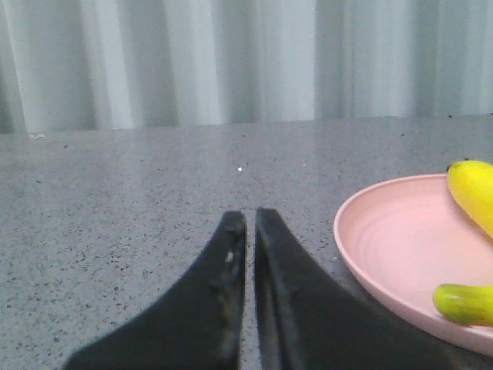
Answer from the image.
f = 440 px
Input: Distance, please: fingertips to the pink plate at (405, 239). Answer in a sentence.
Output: The distance from the fingertips to the pink plate is 24.8 centimeters.
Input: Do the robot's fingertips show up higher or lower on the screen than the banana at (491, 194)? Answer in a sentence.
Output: In the 2D image, the robot's fingertips appear lower than the banana at (491, 194).
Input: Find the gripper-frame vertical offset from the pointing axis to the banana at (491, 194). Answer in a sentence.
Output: For the arm to point straight at the banana at (491, 194), its up/down shift in the gripper frame is 7.1 centimeters down.
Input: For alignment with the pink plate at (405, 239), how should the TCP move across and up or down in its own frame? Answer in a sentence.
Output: To center the pink plate at (405, 239) on the tool axis, the gripper moves 12.0 centimeters right and 11.6 centimeters down.
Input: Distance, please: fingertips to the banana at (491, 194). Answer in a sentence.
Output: The distance from the fingertips to the banana at (491, 194) is 25.0 centimeters.
